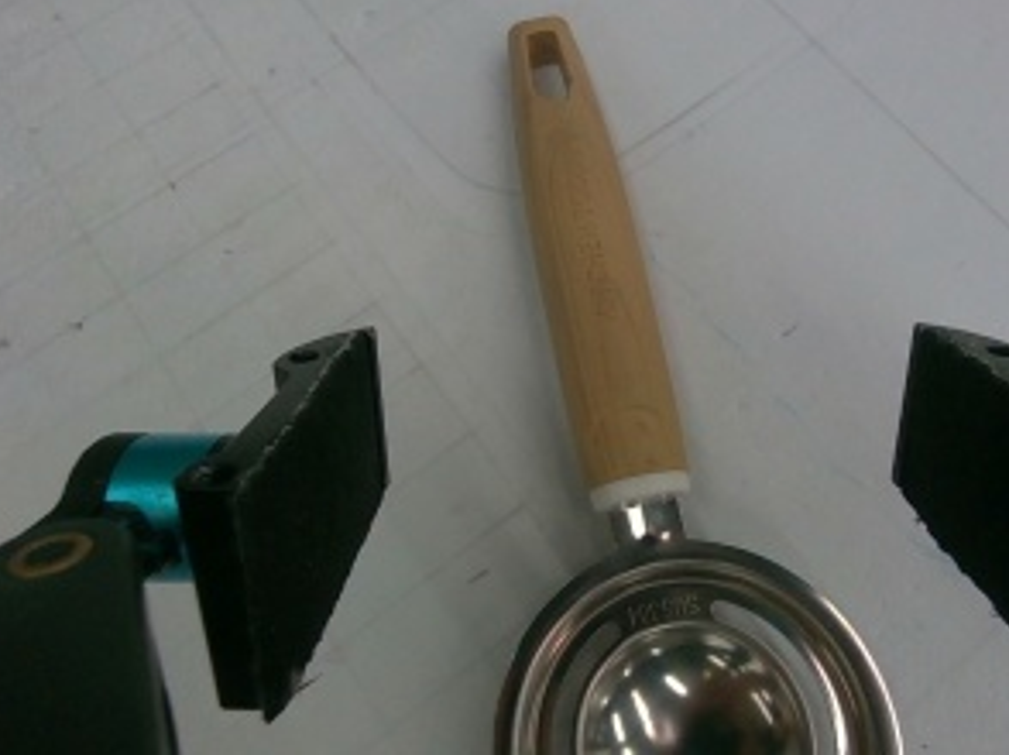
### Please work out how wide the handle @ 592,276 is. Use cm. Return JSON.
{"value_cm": 2.3}

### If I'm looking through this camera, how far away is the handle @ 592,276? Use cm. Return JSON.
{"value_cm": 15.6}

